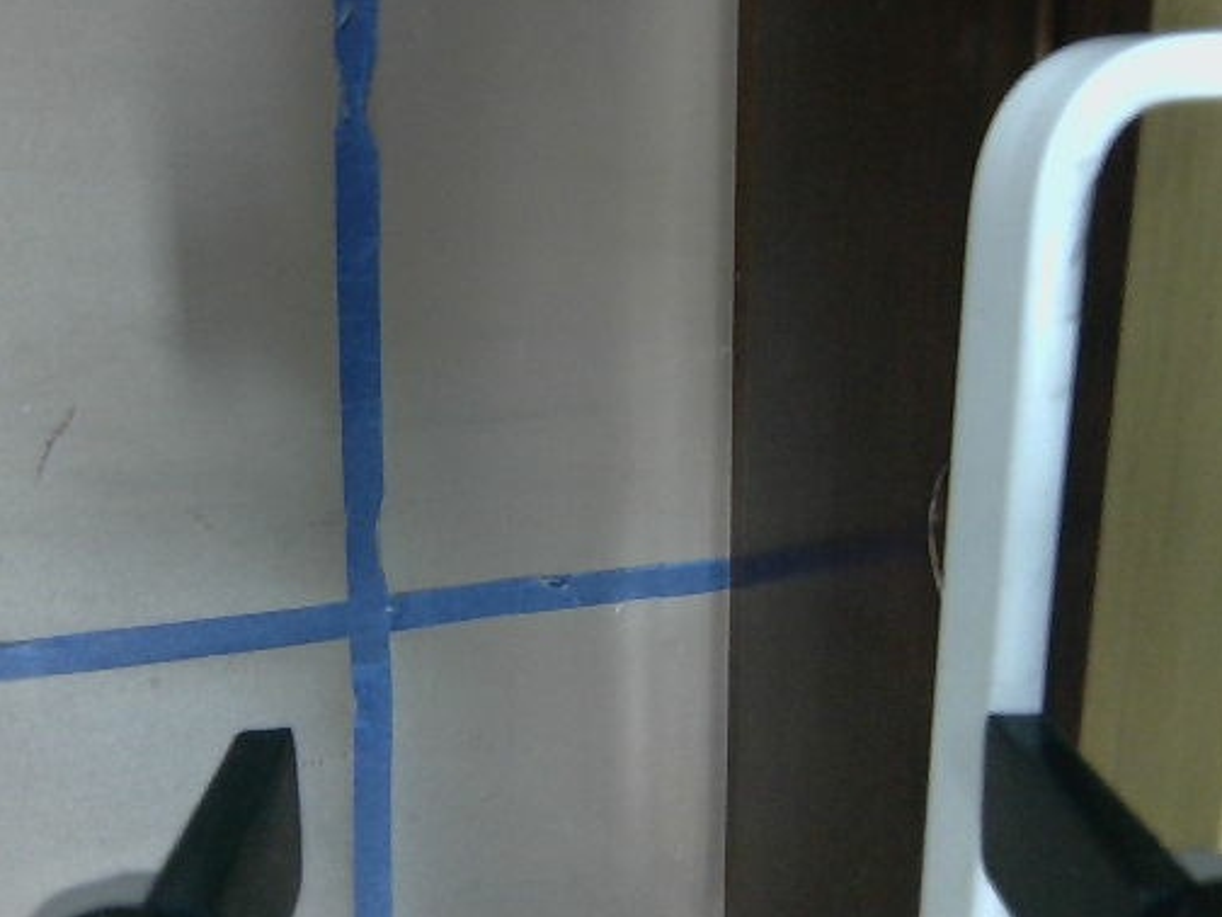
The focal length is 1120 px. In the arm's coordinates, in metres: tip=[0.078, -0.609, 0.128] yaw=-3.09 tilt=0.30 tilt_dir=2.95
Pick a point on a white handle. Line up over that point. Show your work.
White handle: pixel (1058, 122)
Where the gripper would land: (447, 479)
Gap right in the image ~ 0.047 m
Gap up in the image ~ 0.086 m
Image right, in the arm's axes = (cos(yaw), sin(yaw)) = (cos(-3.09), sin(-3.09)) = (-0.999, -0.052)
Image up, in the arm's axes = (-sin(yaw), cos(yaw)) = (0.052, -0.999)
Move = gap right * image right + gap up * image up = 0.047 * (-0.999, -0.052) + 0.086 * (0.052, -0.999) = (-0.042, -0.088) m
New position = tip + move = (0.078, -0.609) + (-0.042, -0.088) = (0.036, -0.697) m
Distance to move = sqrt((-0.042)**2 + (-0.088)**2) = 0.098 m
Lined up already (within 0.02 m)? 0.098 >= 0.02, so no
